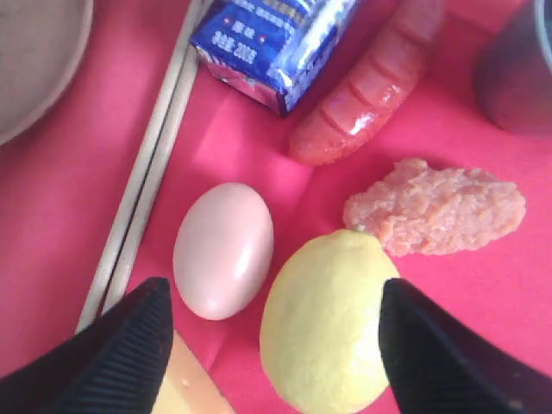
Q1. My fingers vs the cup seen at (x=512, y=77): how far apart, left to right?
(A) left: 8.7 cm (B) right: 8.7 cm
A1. (B)

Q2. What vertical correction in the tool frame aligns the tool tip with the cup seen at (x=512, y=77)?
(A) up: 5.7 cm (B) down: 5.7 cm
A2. (A)

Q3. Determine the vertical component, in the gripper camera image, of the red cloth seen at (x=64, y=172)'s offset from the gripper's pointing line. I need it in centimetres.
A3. up: 0.8 cm

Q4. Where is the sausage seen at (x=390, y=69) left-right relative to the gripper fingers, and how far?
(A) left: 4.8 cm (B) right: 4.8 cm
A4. (B)

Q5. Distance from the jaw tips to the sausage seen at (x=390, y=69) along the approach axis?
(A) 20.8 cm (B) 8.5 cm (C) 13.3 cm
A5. (B)

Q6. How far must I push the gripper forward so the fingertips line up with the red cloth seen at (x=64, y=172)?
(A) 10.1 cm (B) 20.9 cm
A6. (A)

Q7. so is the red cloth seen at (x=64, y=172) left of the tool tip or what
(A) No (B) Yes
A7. (B)

